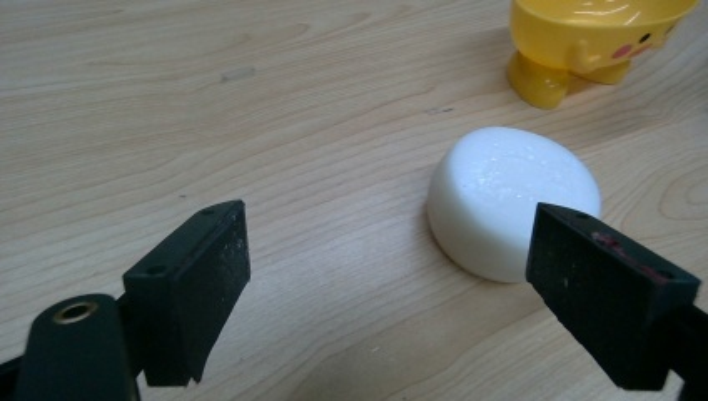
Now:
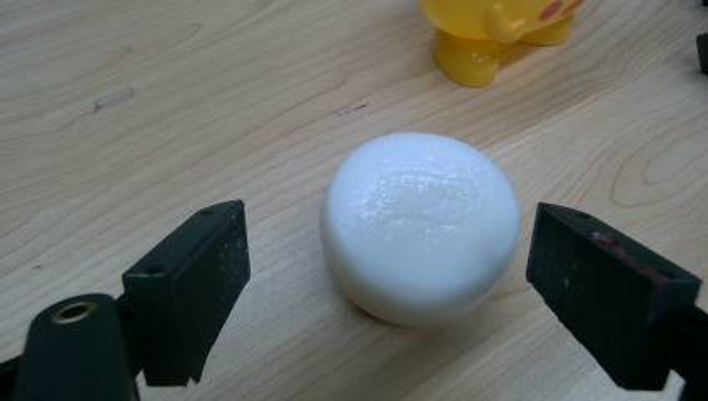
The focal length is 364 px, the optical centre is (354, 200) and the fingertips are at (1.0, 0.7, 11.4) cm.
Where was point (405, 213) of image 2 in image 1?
[512, 184]
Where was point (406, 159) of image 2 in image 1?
[511, 146]
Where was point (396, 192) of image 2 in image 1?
[504, 168]
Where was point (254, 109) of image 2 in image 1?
[358, 99]
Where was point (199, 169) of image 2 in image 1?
[313, 139]
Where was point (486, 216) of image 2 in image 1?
[575, 194]
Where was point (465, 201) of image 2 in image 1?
[558, 182]
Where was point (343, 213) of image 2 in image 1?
[463, 176]
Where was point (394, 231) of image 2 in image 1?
[505, 195]
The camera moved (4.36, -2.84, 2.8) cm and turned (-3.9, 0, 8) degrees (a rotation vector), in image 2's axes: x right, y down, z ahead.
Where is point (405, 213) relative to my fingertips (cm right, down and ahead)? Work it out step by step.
Match in image 1: (512, 184)
Lens distortion: small
Without the rotation = (512, 184) rotated by (3.9, 0, -8) degrees = (508, 137)
Parallax in x = 508 - 405 = 103 px
Pixels from centre = 508 - 354 = 154 px
Depth = (focal length * move right - pixels from centre * move ahead) / parallax = (364 * 4.36 - 154 * 2.8) / 103 = (1587.04 - 431.2) / 103 = 1155.84 / 103 = 11.2 cm
Right of the camera = (x - centre x) * depth / focal length = (405 - 354) * 11.2 / 364 = 1.6 cm
Down from the camera = (y - centre y) * depth / focal length = (213 - 200) * 11.2 / 364 = 0.4 cm
From the fingertips = (right, down, depth) - fingertips = (1.6, 0.4, 11.2) - (1.0, 0.7, 11.4) = (0.6, -0.3, -0.2) cm
Between the fingers? yes
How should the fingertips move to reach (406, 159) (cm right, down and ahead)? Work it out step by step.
Match in image 1: (511, 146)
Lens distortion: small
Without the rotation = (511, 146) rotated by (3.9, 0, -8) degrees = (502, 99)
Parallax in x = 502 - 406 = 96 px
Pixels from centre = 502 - 354 = 148 px
Depth = (focal length * move right - pixels from centre * move ahead) / parallax = (364 * 4.36 - 148 * 2.8) / 96 = (1587.04 - 414.4) / 96 = 1172.64 / 96 = 12.2 cm
Right of the camera = (x - centre x) * depth / focal length = (406 - 354) * 12.2 / 364 = 1.7 cm
Down from the camera = (y - centre y) * depth / focal length = (159 - 200) * 12.2 / 364 = -1.4 cm
From the fingertips = (right, down, depth) - fingertips = (1.7, -1.4, 12.2) - (1.0, 0.7, 11.4) = (0.7, -2.1, 0.8) cm
Between the fingers? no
